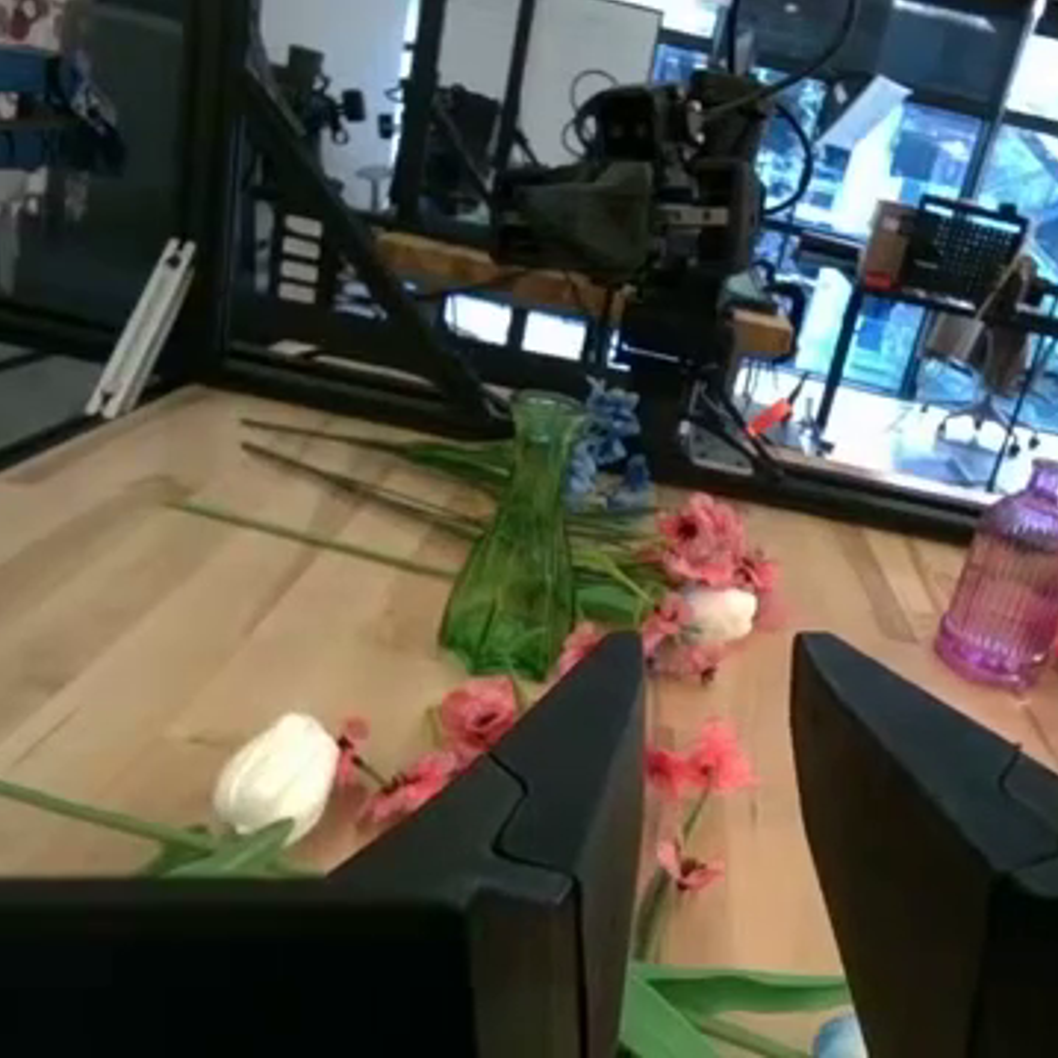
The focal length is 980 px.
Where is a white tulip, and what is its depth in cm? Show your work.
Pixel: (278, 776)
Edge pixels: (235, 829), (331, 733)
Size in the image = √((331 − 235)² + (829 − 733)²) = 136 px
True size ≈ 4.2 cm
Depth = focal length × true size / size in the image = 980 × 4.2 / 136 = 30.3 cm
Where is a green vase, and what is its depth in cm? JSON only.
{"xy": [508, 626], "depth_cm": 50.4}
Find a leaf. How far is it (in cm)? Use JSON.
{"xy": [702, 988], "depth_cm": 30.4}
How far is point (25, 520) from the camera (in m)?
0.534
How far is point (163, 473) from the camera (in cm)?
63.4
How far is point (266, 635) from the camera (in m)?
0.479
